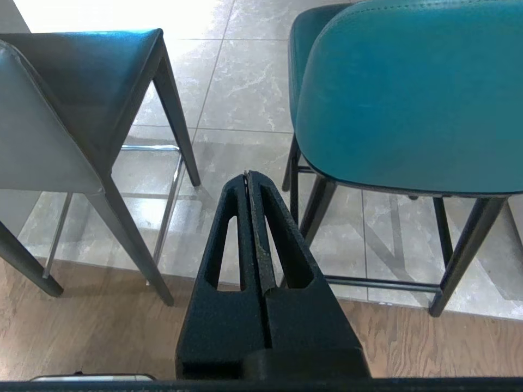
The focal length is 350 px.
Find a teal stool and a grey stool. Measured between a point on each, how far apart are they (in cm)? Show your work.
Teal stool: pixel (429, 78), depth ≈ 29.7 cm
Grey stool: pixel (2, 113), depth ≈ 41.3 cm
Offset in the image plane ≈ 43.3 cm
Depth offset = 41.3 - 29.7 = 11.6 cm
Total distance = √(offset in the image plane² + depth offset²) = √(43.3² + 11.6²) = 44.8 cm
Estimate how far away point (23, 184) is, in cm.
55.1
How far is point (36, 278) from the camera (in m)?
0.91
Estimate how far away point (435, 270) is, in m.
0.93
